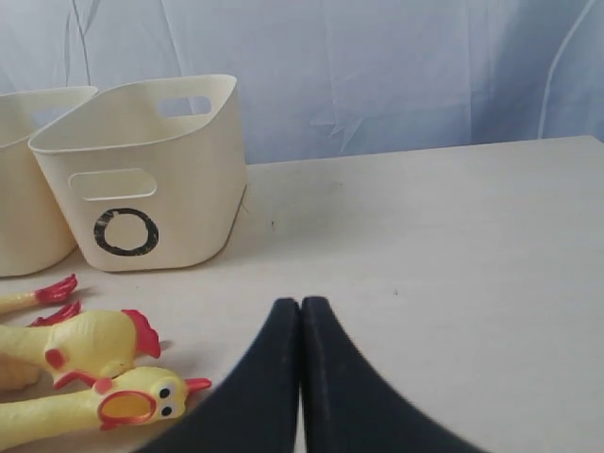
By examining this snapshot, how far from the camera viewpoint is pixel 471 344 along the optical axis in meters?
0.36

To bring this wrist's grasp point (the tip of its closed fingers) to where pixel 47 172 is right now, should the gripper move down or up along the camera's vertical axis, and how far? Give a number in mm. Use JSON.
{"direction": "up", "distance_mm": 64}

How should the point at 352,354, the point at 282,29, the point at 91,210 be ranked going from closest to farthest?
1. the point at 352,354
2. the point at 91,210
3. the point at 282,29

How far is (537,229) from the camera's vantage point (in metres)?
0.47

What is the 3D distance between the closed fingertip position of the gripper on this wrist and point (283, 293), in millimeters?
318

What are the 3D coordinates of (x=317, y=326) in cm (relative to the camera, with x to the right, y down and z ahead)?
(0.4, 2.5, 9.8)

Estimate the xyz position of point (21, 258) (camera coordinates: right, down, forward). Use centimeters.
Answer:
(-29.4, 5.4, 49.4)

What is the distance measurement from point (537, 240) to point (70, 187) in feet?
1.47

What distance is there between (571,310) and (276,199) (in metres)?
0.34

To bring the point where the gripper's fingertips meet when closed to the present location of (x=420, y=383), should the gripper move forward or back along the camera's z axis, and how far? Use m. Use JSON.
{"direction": "forward", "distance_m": 0.212}

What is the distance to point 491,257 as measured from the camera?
446 mm

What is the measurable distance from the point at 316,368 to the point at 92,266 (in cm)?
48.7

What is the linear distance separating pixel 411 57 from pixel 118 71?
0.49 m

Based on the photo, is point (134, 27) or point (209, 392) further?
point (134, 27)

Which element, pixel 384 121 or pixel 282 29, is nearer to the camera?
pixel 282 29

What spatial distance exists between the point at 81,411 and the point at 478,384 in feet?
0.87

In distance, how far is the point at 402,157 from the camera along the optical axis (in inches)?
26.24

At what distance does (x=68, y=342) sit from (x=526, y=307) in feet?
1.16

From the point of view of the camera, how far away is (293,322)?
100 millimetres

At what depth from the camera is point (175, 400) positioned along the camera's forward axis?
0.31m

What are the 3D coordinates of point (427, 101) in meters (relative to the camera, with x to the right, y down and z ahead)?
(0.206, -0.170, 0.755)

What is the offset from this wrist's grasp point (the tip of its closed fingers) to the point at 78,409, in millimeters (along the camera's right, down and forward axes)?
(-143, 99, 183)

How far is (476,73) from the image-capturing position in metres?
0.72

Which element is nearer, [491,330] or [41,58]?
[491,330]

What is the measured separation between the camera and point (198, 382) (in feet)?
1.10

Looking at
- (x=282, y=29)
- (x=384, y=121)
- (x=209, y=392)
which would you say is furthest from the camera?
(x=384, y=121)

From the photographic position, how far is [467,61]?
71.6 cm
